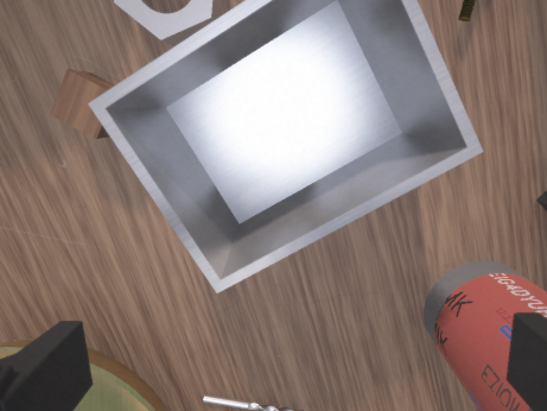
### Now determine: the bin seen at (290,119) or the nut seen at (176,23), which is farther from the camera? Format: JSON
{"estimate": "bin"}

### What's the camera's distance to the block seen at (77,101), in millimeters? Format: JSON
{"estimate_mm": 153}

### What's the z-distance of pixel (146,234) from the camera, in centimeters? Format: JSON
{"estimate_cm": 19}

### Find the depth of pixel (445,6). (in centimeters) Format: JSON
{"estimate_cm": 16}

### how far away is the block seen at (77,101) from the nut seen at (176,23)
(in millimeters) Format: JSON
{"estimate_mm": 53}

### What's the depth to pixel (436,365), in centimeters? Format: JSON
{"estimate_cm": 21}

